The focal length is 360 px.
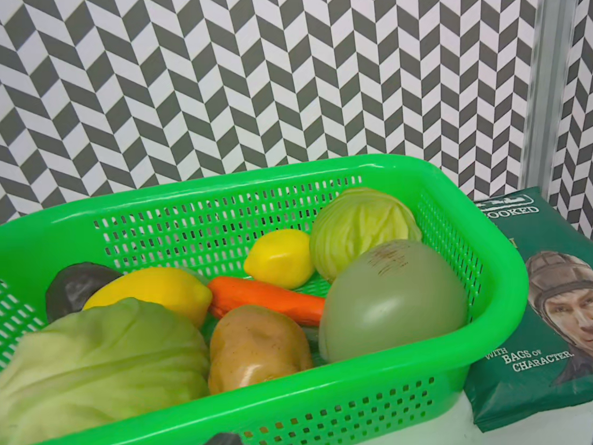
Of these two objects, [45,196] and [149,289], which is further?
[45,196]

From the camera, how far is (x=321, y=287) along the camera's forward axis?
35.4 cm

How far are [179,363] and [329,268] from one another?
12.8 centimetres

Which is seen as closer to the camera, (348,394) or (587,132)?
(348,394)

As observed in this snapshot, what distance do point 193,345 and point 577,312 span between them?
266mm

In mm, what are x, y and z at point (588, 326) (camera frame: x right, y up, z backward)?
(208, -70, -214)

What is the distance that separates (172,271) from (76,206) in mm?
113

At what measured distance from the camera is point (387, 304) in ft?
0.669

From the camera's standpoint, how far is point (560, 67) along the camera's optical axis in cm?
38.2

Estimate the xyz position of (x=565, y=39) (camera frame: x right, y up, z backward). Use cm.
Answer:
(31.4, 20.3, -36.6)

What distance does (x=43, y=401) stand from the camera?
195 mm

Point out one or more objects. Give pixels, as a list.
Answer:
- basket [354, 401]

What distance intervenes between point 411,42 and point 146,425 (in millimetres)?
402

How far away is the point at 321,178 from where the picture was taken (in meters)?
0.350

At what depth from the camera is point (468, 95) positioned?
0.419 meters

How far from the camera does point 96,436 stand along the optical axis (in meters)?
0.166

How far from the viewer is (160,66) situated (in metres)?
0.413

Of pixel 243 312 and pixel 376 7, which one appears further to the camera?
pixel 376 7
